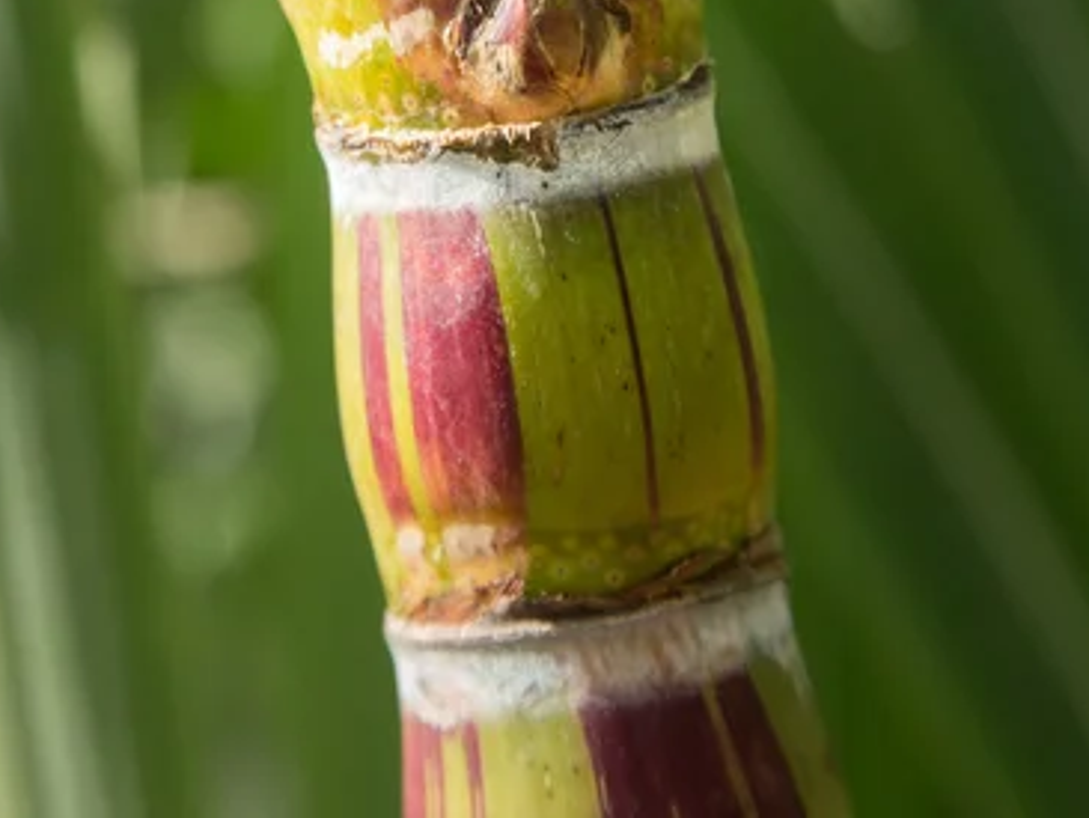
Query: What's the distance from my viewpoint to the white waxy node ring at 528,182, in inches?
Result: Close to 10.4 inches.
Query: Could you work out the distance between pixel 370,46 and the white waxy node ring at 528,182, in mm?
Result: 16 millimetres
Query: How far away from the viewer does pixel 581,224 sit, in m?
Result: Close to 0.265 metres.
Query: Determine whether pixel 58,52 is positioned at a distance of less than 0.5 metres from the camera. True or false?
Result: true
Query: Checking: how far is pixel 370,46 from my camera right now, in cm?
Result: Close to 26.5 centimetres.
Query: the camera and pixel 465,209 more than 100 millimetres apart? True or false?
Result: true
